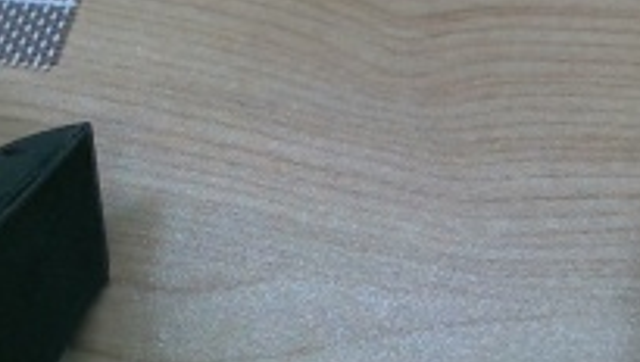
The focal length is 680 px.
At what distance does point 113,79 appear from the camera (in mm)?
115

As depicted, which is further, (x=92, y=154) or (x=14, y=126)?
(x=14, y=126)

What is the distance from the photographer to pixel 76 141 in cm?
8.1

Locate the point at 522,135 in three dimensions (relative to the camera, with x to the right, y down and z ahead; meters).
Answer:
(0.033, -0.007, 0.107)

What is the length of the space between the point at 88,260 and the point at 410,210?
4.6 centimetres

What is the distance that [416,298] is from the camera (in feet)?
0.325

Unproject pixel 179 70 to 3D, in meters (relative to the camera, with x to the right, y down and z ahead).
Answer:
(-0.024, -0.019, 0.114)

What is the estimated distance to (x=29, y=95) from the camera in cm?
11.4

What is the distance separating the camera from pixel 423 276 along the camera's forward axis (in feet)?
0.329

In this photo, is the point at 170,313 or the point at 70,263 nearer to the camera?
the point at 70,263

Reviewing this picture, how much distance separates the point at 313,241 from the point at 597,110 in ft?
0.167

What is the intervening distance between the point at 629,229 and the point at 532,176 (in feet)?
0.053

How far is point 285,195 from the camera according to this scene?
0.106 meters

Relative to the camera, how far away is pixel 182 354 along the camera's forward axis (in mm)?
98

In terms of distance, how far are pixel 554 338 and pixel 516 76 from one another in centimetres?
4.2

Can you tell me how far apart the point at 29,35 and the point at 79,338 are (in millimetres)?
53

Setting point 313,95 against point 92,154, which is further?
point 313,95

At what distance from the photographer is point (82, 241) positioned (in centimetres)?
8.2

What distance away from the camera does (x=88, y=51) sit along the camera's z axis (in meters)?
0.117

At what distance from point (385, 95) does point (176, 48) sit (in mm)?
37

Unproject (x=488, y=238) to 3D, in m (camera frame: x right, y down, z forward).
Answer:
(0.025, 0.008, 0.102)
